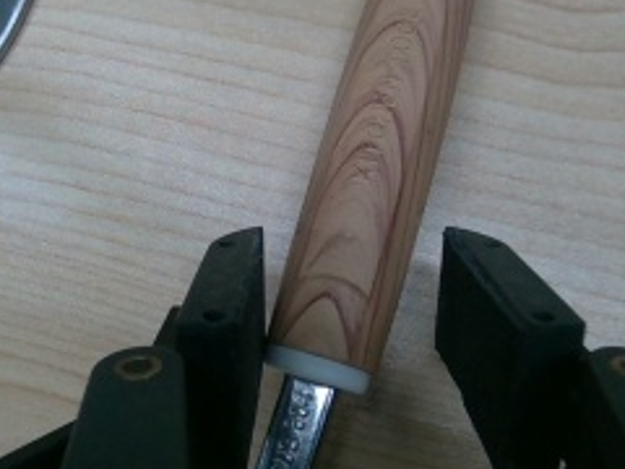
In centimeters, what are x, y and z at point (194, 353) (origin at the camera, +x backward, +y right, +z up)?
(-7.0, -1.5, -1.5)

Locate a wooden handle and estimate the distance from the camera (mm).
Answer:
(391, 131), 108 mm

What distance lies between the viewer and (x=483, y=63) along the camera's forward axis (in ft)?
0.419

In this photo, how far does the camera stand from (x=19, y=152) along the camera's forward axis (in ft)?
0.422

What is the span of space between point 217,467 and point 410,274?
0.195 feet

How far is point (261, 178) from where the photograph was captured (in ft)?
0.409

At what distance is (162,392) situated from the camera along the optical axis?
6.3cm

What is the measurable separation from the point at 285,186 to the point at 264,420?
5.0cm

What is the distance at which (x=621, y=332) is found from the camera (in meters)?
0.115

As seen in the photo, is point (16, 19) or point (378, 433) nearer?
point (378, 433)

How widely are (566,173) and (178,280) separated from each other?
0.087 metres

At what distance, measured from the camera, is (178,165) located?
12.6 centimetres

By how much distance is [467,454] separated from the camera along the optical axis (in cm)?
11.2

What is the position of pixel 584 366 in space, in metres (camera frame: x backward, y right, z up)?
(-0.069, 0.033, -0.016)

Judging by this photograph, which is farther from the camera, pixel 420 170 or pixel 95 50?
pixel 95 50

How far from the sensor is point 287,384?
0.287 feet

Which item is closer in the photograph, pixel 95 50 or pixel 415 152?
pixel 415 152
